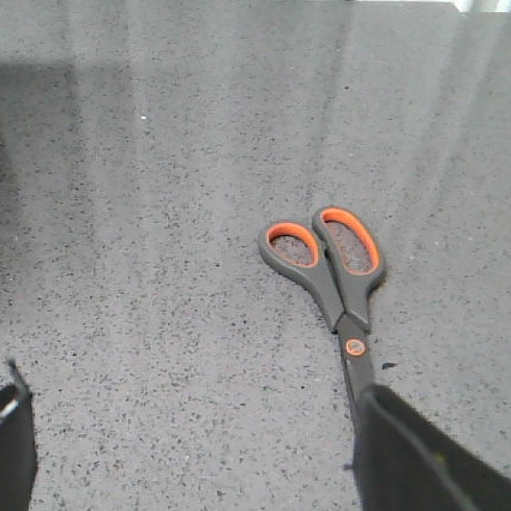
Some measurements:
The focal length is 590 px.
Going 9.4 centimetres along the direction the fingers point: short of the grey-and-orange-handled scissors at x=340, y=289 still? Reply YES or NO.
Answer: YES
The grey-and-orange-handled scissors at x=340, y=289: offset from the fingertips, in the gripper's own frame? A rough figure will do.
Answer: Right by 9 centimetres, down by 7 centimetres, forward by 23 centimetres
